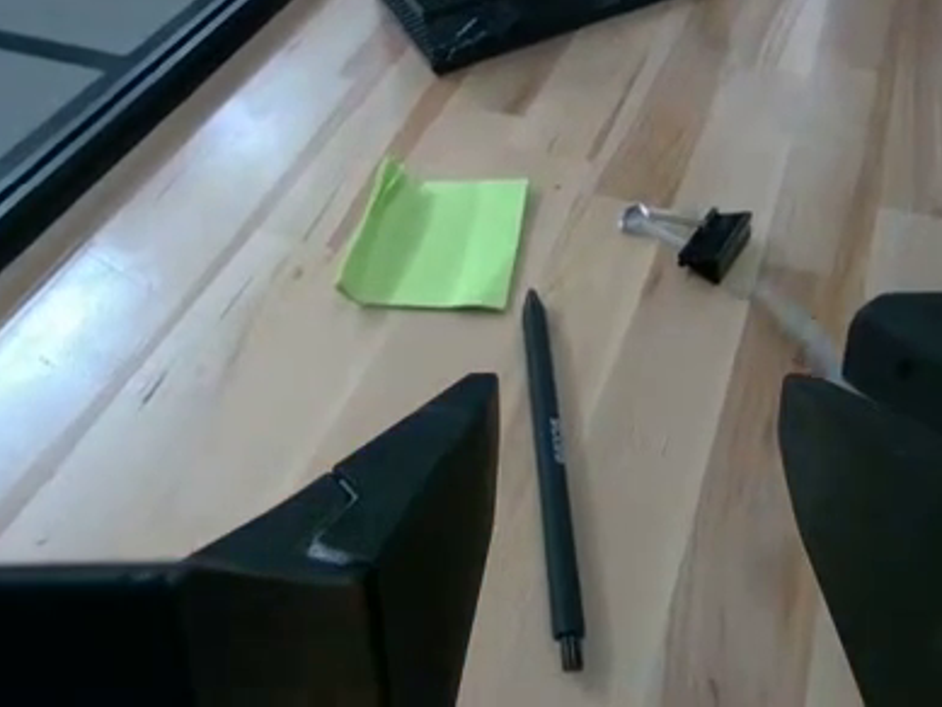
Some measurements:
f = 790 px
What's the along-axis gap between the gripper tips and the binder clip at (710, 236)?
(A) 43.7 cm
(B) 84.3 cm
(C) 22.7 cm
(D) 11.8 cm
(C) 22.7 cm
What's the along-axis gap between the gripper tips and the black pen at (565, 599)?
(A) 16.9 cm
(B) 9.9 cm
(B) 9.9 cm
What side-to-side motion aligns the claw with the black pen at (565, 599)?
left: 1.6 cm
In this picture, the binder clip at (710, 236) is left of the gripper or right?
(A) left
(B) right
(B) right
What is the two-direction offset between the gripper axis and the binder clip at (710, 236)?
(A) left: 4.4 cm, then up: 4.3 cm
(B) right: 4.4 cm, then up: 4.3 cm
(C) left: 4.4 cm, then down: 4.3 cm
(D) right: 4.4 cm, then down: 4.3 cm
(D) right: 4.4 cm, then down: 4.3 cm
